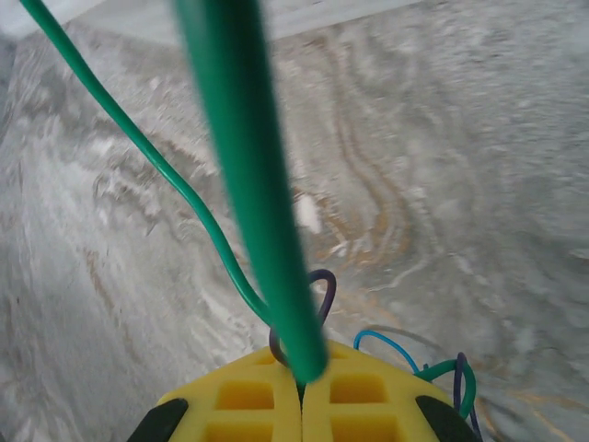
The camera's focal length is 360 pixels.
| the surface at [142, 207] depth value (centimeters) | 26.5 |
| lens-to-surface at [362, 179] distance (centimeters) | 16.5 |
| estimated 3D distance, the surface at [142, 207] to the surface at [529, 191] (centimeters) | 24.1 |
